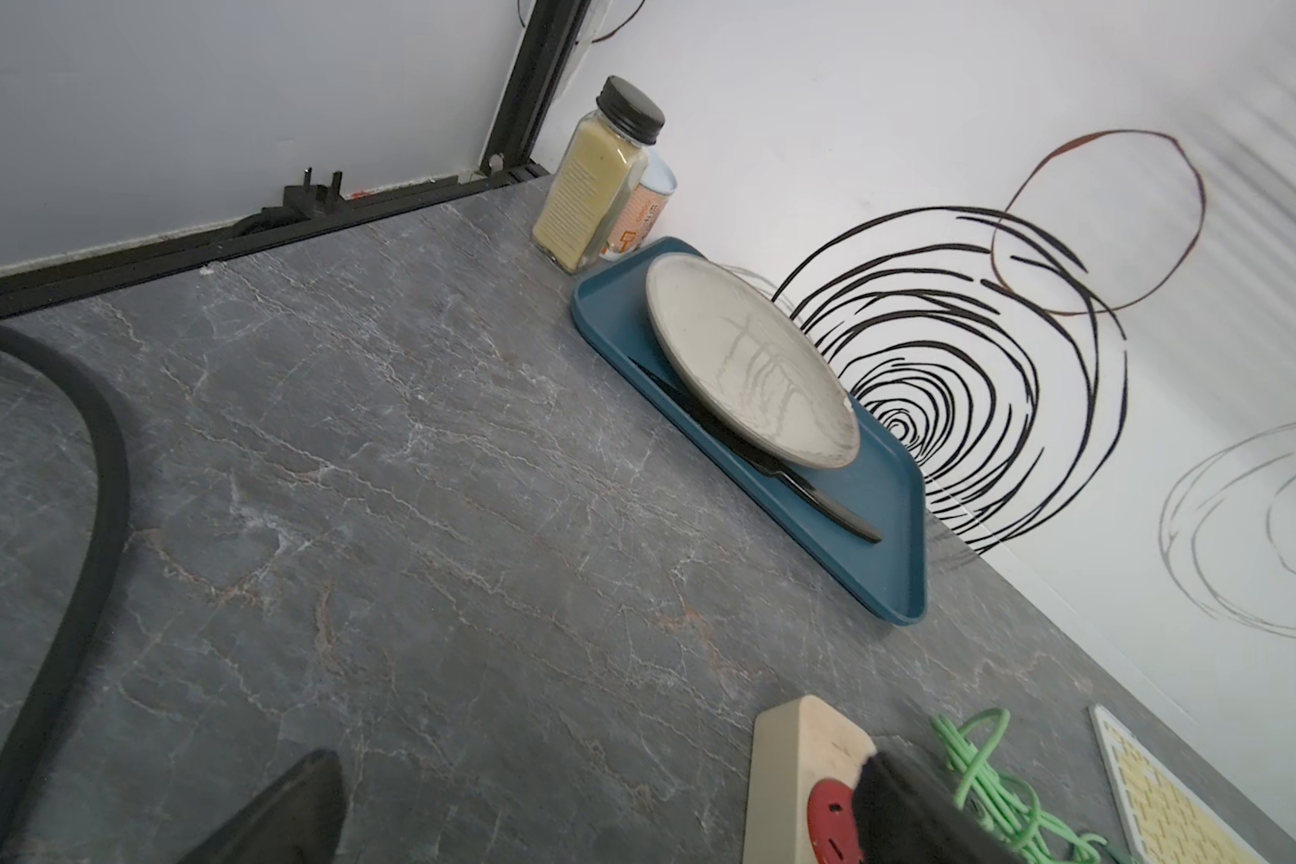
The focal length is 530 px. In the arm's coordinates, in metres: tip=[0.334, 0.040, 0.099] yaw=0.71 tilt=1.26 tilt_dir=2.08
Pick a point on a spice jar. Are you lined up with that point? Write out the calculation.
Spice jar: pixel (604, 160)
Spot straight below the gripper: (434, 851)
Gap right in the image ≈ 0.014 m
Gap up in the image ≈ 0.326 m
Image right, in the arm's axes = (cos(yaw), sin(yaw)) = (cos(0.71), sin(0.71)) = (0.758, 0.652)
Image up, in the arm's axes = (-sin(yaw), cos(yaw)) = (-0.652, 0.758)
Move = gap right · image right + gap up · image up = 0.014 · (0.758, 0.652) + 0.326 · (-0.652, 0.758) = (-0.202, 0.256) m
New position = tip + move = (0.334, 0.040) + (-0.202, 0.256) = (0.132, 0.296) m
Distance to move = √((-0.202)² + 0.256²) = 0.326 m
Lined up (within 0.02 m)? 0.326 ≥ 0.02, so no
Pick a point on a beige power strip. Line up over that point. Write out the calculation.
Beige power strip: pixel (810, 744)
Spot straight below the gripper: (434, 851)
Gap right in the image ≈ 0.135 m
Gap up in the image ≈ 0.039 m
Image right, in the arm's axes = (cos(yaw), sin(yaw)) = (cos(0.71), sin(0.71)) = (0.758, 0.652)
Image up, in the arm's axes = (-sin(yaw), cos(yaw)) = (-0.652, 0.758)
Move = gap right · image right + gap up · image up = 0.135 · (0.758, 0.652) + 0.039 · (-0.652, 0.758) = (0.077, 0.118) m
New position = tip + move = (0.334, 0.040) + (0.077, 0.118) = (0.411, 0.158) m
Distance to move = √(0.077² + 0.118²) = 0.141 m
Lined up before the move (within 0.02 m)? 0.141 ≥ 0.02, so no
